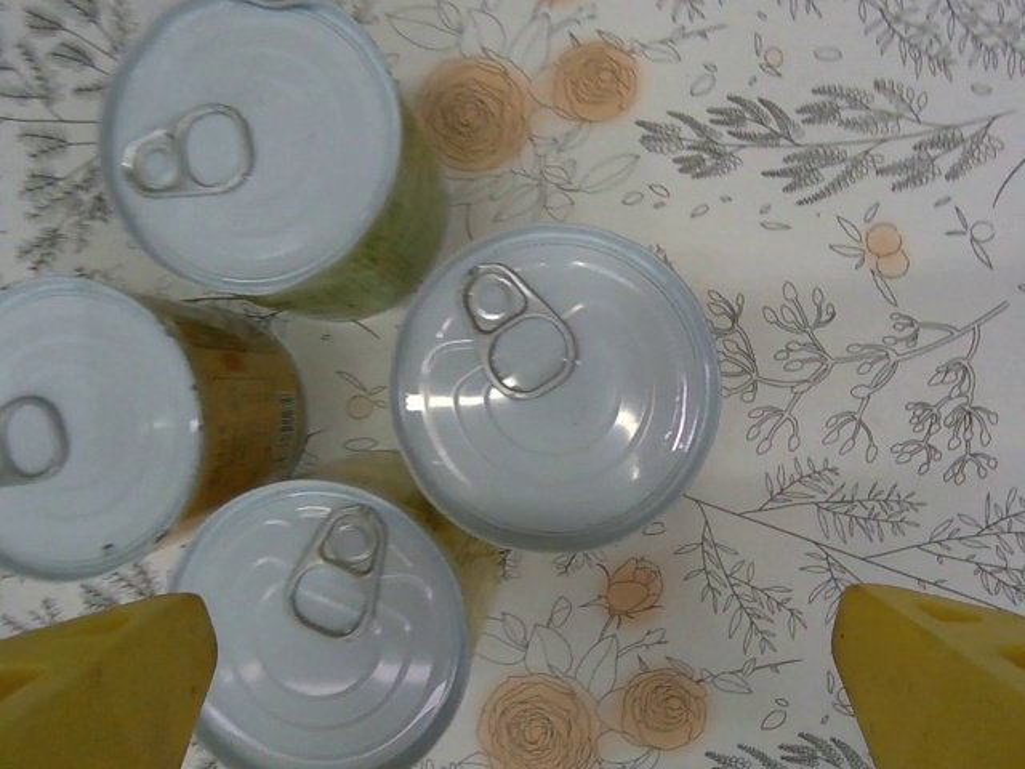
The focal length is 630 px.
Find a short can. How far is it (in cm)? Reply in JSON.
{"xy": [148, 409], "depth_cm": 14.9}
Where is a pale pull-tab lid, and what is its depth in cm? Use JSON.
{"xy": [34, 433], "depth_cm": 15.2}
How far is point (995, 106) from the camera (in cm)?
19.1
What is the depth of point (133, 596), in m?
0.21
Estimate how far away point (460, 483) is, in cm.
14.3
